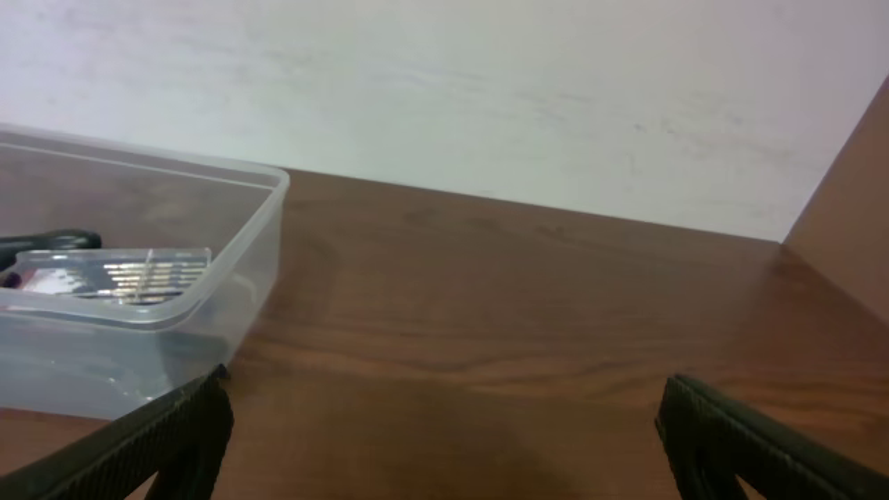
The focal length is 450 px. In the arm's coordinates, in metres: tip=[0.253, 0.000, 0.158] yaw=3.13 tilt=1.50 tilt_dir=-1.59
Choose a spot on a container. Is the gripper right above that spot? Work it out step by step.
Container: pixel (97, 354)
Spot straight below the gripper: below the picture
Gap right in the picture ≈ -0.161 m
Gap up in the picture ≈ 0.103 m
Picture right, in the arm's axes = (cos(yaw), sin(yaw)) = (cos(3.13), sin(3.13)) = (-1.000, 0.012)
Picture up, in the arm's axes = (-sin(yaw), cos(yaw)) = (-0.012, -1.000)
Move = gap right × picture right + gap up × picture up = -0.161 × (-1.000, 0.012) + 0.103 × (-0.012, -1.000) = (0.160, -0.105) m
New position = tip + move = (0.253, 0.000) + (0.160, -0.105) = (0.413, -0.105) m
Distance to move = √(0.160² + (-0.105)²) = 0.191 m
Lined up (within 0.02 m)? 0.191 ≥ 0.02, so no
